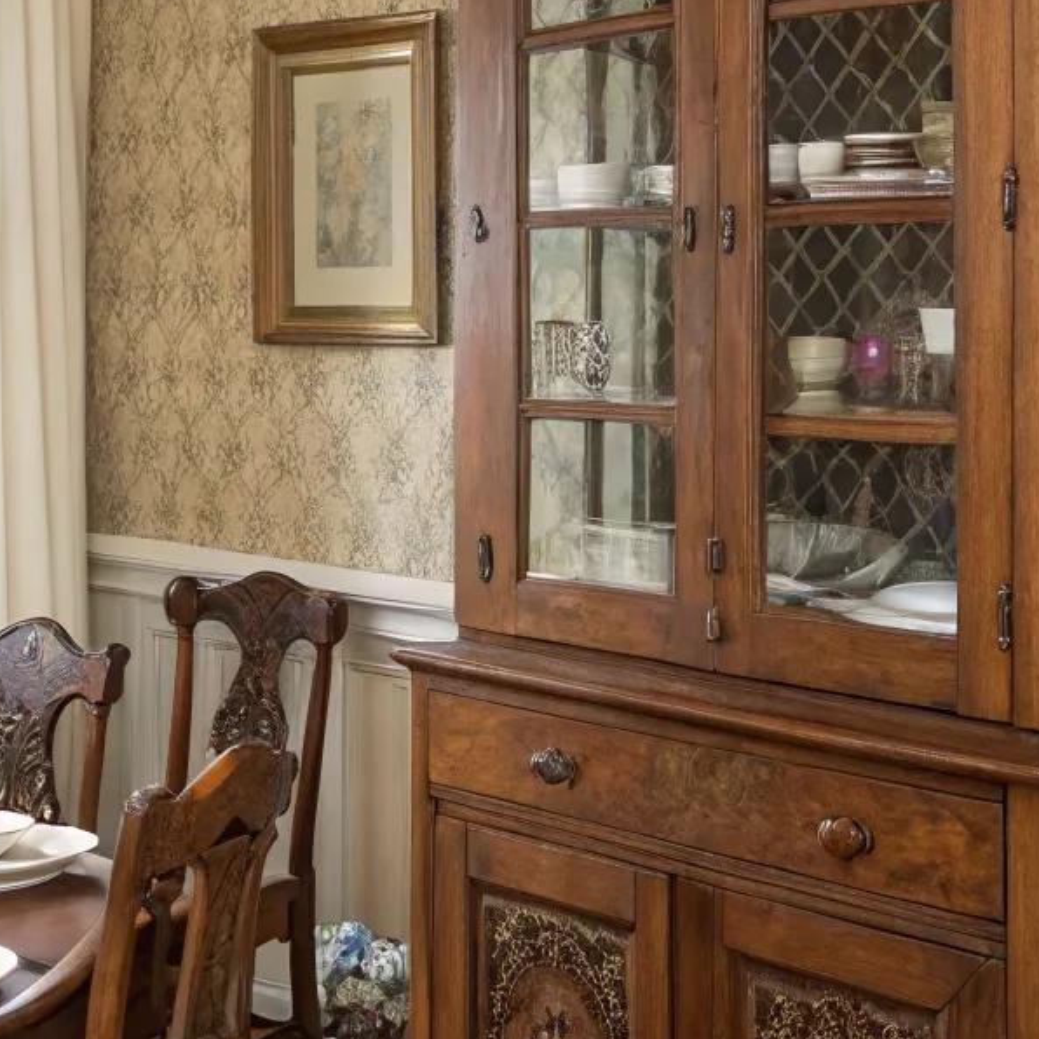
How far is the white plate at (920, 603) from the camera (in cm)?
247.9
